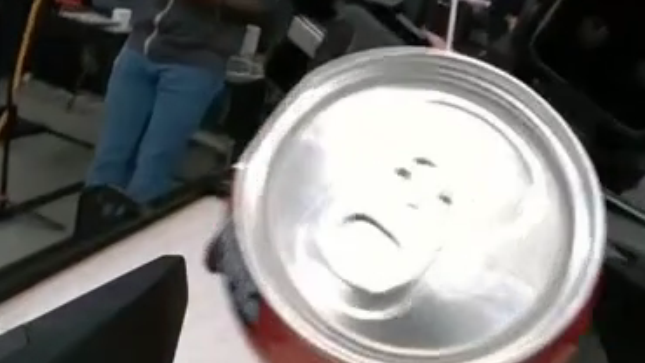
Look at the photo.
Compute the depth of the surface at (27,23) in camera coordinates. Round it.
That's 218 centimeters.
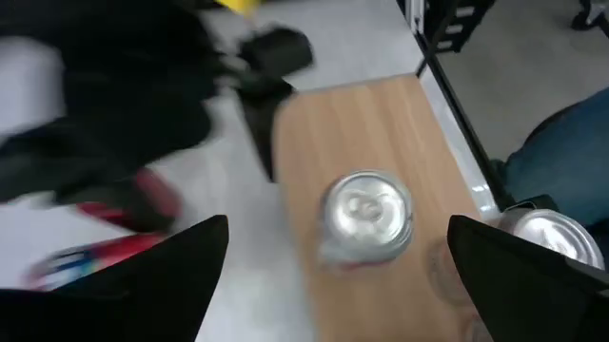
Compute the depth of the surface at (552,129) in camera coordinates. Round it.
That's 55 centimeters.
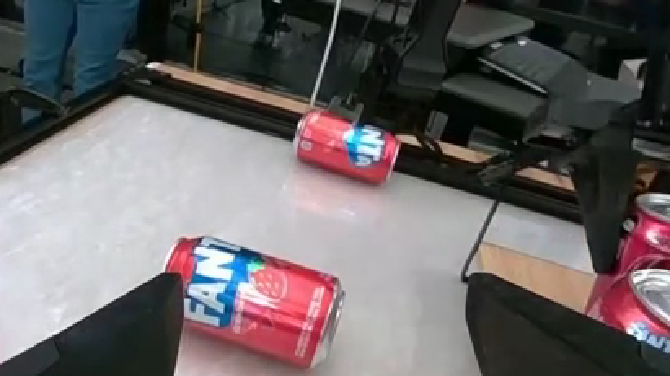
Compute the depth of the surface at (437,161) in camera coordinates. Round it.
That's 75 centimeters.
